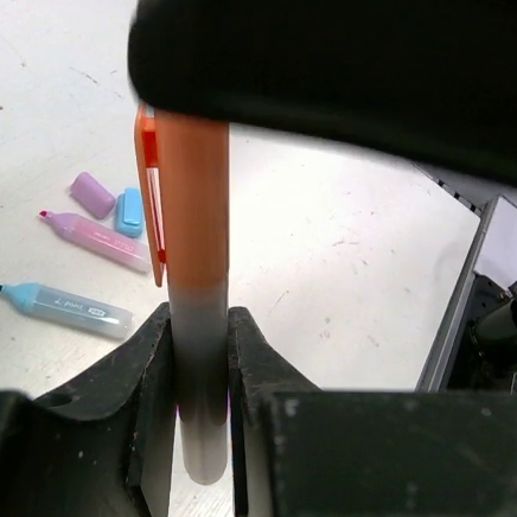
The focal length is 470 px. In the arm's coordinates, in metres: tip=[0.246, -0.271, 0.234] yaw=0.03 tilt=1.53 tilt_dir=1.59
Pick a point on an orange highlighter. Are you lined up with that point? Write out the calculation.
Orange highlighter: pixel (192, 202)
Going straight down, the gripper lands at: (99, 468)
Offset right in the image ≈ -0.023 m, after correcting for the viewing angle (in raw pixels, the point is right of the landing spot)
Offset up in the image ≈ -0.013 m, after correcting for the viewing angle (in raw pixels, the point is above the landing spot)
Image right, in the arm's axes = (cos(yaw), sin(yaw)) = (cos(0.03), sin(0.03)) = (1.000, 0.030)
Image up, in the arm's axes = (-sin(yaw), cos(yaw)) = (-0.030, 1.000)
Move = offset right · image right + offset up · image up = -0.023 · (1.000, 0.030) + (-0.013) · (-0.030, 1.000) = (-0.023, -0.014) m
New position = tip + move = (0.246, -0.271) + (-0.023, -0.014) = (0.223, -0.285) m
Distance to move = √((-0.023)² + (-0.014)²) = 0.027 m
Lined up (within 0.02 m)? 0.027 ≥ 0.02, so no
